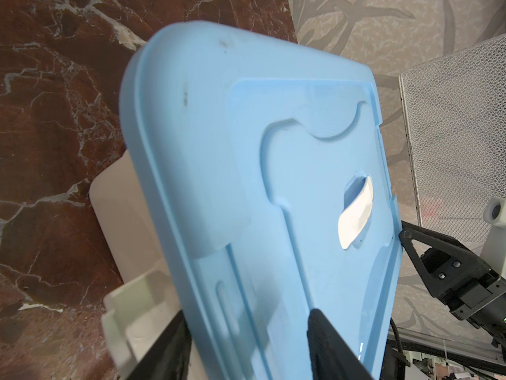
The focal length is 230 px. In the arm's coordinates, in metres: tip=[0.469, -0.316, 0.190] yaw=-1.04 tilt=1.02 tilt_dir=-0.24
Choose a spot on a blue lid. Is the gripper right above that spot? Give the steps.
Blue lid: at (250, 114)
Going straight down, the gripper lands at: (248, 324)
Error right in the image ≈ -0.010 m
Error up in the image ≈ 0.080 m
Image right, in the arm's axes = (cos(yaw), sin(yaw)) = (cos(-1.04), sin(-1.04)) = (0.506, -0.862)
Image up, in the arm's axes = (-sin(yaw), cos(yaw)) = (0.862, 0.506)
Move = error right * image right + error up * image up = -0.010 * (0.506, -0.862) + 0.080 * (0.862, 0.506) = (0.064, 0.049) m
Target = tip + move = (0.469, -0.316) + (0.064, 0.049) = (0.533, -0.267) m
Distance to move = sqrt(0.064^2 + 0.049^2) = 0.081 m
Lined up (within 0.02 m)? 0.081 >= 0.02, so no
